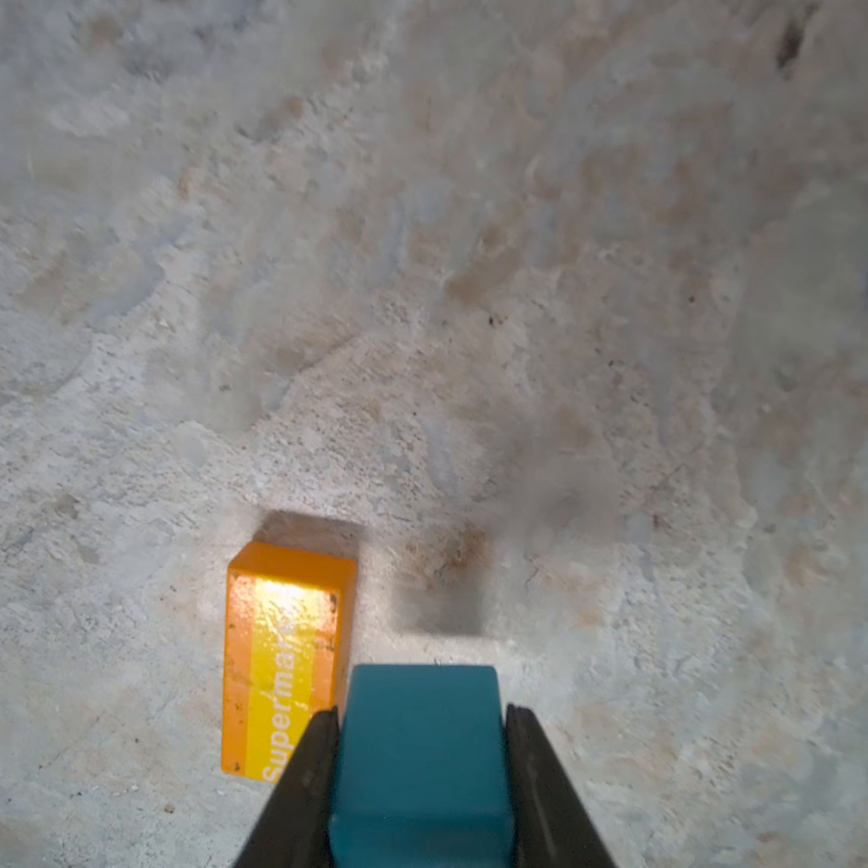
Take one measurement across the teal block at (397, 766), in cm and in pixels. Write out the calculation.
True size ~ 2.7 cm
Edge pixels: (337, 766), (506, 766)
Apparent size = 506 - 337 = 169 px
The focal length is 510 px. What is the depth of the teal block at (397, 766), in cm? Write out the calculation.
Depth = focal length * true size / apparent size = 510 * 2.7 / 169 = 8.1 cm
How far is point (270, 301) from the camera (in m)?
0.115
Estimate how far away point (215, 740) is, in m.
0.150
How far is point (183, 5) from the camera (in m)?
0.101
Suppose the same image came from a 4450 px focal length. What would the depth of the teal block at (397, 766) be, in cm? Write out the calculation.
Depth = focal length * true size / apparent size = 4450 * 2.7 / 169 = 71.1 cm
